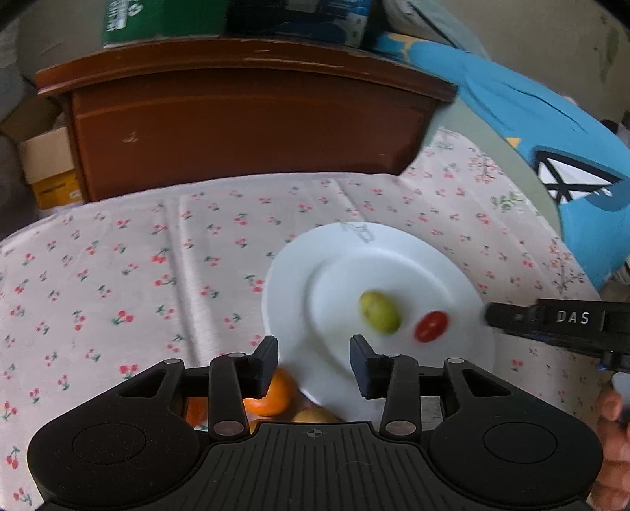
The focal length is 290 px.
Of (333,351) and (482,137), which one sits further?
(482,137)

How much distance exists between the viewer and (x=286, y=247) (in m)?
0.249

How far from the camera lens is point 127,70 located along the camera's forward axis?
0.167 metres

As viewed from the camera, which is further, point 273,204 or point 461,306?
point 273,204

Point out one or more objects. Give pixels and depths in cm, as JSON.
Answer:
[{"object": "worktop", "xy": [118, 275], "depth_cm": 20.7}, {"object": "white plate", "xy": [394, 252], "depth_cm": 28.3}, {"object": "green fruit", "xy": [379, 311], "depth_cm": 21.6}, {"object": "red fruit", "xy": [430, 325], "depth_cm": 21.4}]

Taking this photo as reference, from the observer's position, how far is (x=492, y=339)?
0.740 ft

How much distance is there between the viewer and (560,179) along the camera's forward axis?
0.220 metres

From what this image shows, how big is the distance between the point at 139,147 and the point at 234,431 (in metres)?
0.290

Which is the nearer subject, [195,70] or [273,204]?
[195,70]

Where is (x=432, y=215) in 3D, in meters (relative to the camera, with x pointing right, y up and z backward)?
(0.153, 0.073, -0.360)

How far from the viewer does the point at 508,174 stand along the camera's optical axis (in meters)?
0.279

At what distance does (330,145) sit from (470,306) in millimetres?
243

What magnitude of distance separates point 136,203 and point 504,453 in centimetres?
33.4

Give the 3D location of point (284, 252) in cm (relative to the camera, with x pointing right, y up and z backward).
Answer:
(-2.6, 1.6, -24.6)

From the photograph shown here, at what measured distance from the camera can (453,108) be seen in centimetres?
33.1

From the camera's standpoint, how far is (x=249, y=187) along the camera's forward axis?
31.3 centimetres

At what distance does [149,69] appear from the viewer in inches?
6.96

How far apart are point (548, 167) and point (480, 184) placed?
0.313ft
